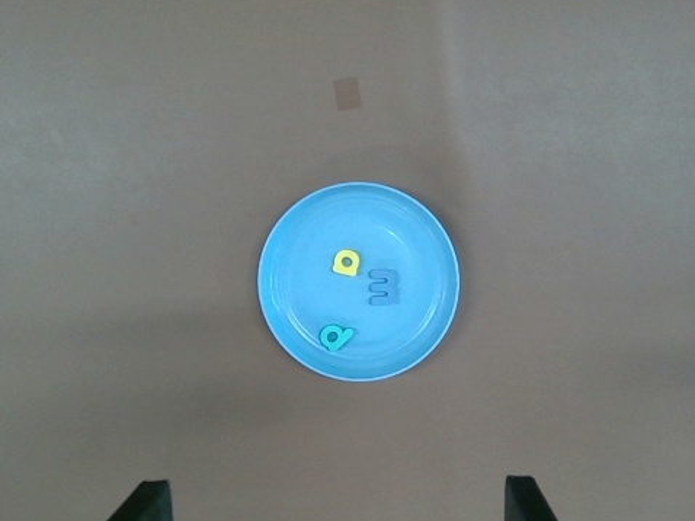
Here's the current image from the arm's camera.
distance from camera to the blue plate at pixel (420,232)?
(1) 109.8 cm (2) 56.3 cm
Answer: (2)
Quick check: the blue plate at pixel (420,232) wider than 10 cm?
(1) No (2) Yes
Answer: (2)
